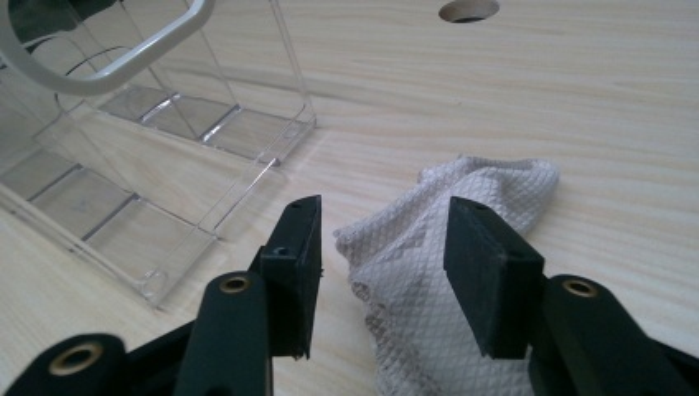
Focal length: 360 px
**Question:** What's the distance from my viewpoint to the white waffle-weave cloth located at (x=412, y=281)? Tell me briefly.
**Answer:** 12.2 centimetres, roughly.

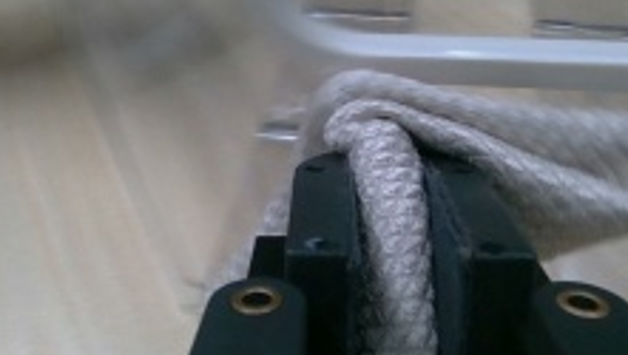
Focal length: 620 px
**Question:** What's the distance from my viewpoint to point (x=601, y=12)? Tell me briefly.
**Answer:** 27.4 centimetres, roughly.

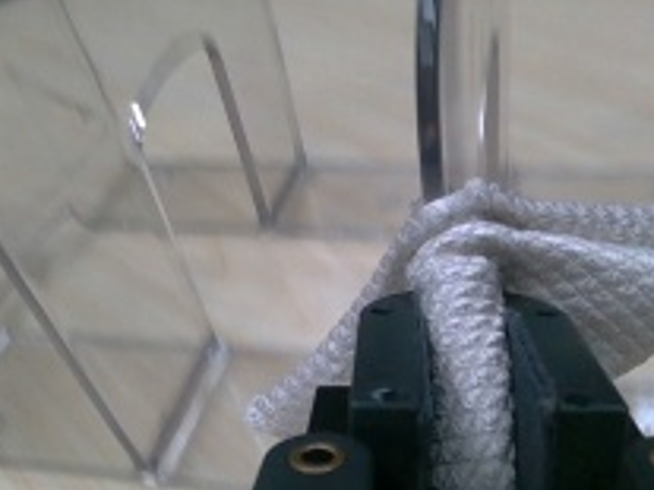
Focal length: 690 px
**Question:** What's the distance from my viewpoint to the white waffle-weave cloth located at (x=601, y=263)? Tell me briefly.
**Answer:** 10.1 centimetres, roughly.

